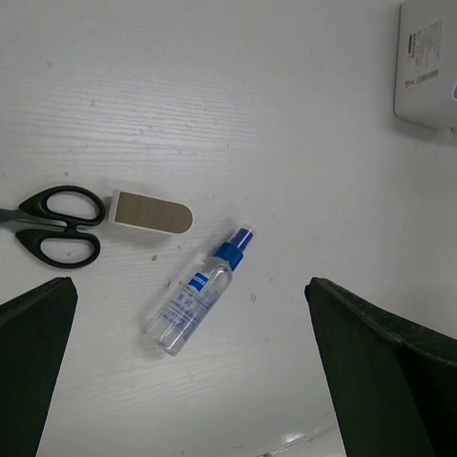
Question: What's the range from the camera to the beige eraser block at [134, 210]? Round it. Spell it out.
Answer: Thirty centimetres

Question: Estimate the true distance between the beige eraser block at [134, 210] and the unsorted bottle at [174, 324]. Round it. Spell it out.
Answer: Ten centimetres

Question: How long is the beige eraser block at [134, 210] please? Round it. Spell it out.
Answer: Six centimetres

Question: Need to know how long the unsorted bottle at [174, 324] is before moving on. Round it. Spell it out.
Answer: Thirteen centimetres

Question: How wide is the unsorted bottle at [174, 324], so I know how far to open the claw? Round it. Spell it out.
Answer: Three centimetres

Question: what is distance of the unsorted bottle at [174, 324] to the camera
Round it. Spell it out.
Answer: Thirty-two centimetres

